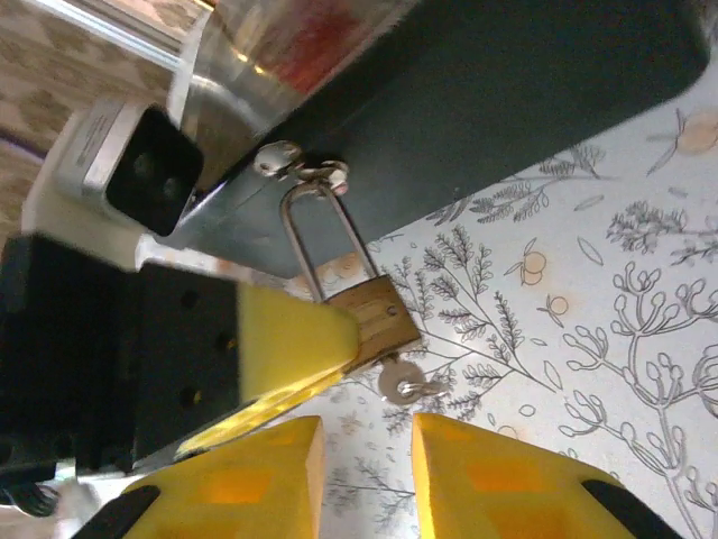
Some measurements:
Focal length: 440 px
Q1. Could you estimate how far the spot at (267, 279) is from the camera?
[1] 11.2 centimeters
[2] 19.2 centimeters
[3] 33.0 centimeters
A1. [3]

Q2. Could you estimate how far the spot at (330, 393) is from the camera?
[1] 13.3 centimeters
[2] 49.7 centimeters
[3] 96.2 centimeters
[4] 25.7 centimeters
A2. [4]

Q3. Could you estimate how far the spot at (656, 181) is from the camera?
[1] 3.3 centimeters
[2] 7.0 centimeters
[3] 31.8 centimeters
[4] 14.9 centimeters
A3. [4]

